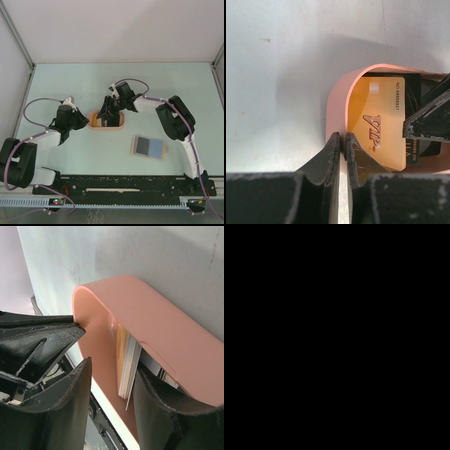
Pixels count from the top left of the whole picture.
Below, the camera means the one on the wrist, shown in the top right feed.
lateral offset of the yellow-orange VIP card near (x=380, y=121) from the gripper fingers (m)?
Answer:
0.033 m right.
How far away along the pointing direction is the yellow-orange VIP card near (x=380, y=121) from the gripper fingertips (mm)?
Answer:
28 mm.
